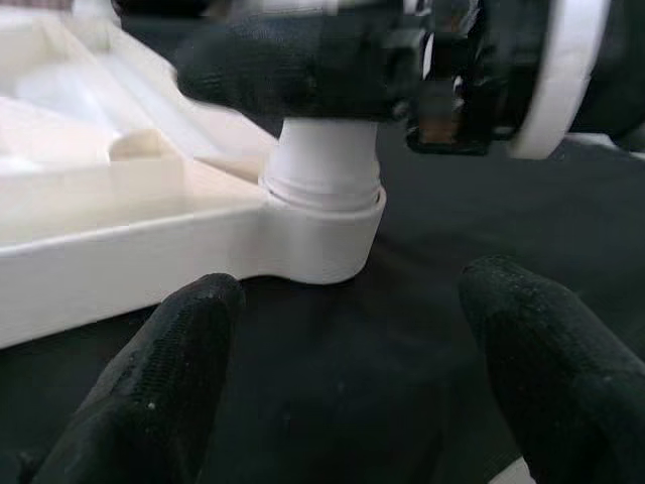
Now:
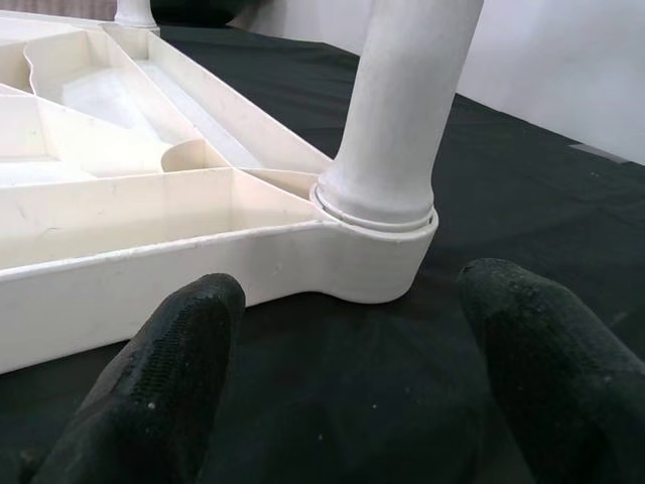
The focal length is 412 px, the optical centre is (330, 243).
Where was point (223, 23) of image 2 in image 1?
[195, 13]
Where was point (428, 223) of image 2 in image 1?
[376, 201]
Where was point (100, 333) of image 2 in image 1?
[45, 321]
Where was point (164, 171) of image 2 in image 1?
[111, 161]
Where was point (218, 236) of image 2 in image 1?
[161, 220]
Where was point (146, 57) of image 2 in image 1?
[107, 49]
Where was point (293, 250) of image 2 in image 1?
[242, 233]
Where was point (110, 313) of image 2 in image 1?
[53, 300]
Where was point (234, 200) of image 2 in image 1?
[187, 187]
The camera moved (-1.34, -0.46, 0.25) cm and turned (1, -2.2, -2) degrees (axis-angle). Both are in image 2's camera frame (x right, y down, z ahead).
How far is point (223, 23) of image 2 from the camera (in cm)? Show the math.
Same point in image 1: (195, 13)
Lens distortion: small
Corrected for the turn = (195, 13) rotated by (-1, 2.2, 2) degrees = (221, 21)
Shift in x = 221 - 223 = -2 px, too small to triangulate
Estimated depth: about 102.4 cm
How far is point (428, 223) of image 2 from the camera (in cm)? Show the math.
Same point in image 1: (376, 201)
Lens distortion: small
Corrected for the turn = (376, 201) rotated by (-1, 2.2, 2) degrees = (393, 210)
Shift in x = 393 - 428 = -35 px
Pixels from centre = 393 - 330 = 63 px
Depth = (focal length * move right - pixels from centre * move ahead) / shift = (412 * (-1.34) - 63 * 0.25) / (-35) = (-552.08 - 15.75) / (-35) = -567.83 / (-35) = 16.2 cm
